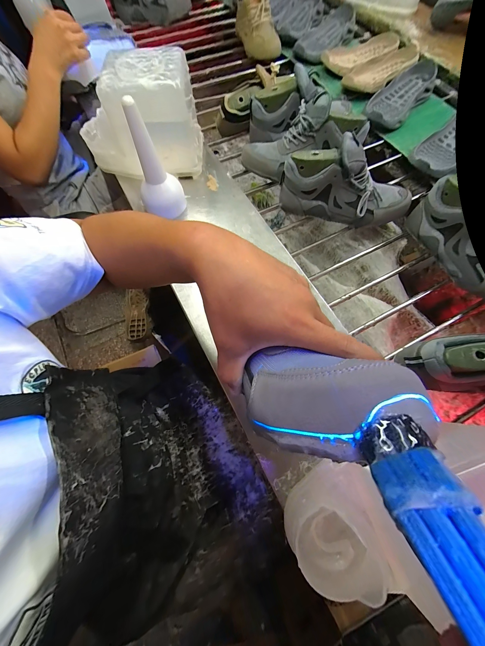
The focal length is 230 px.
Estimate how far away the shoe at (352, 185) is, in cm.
47.0
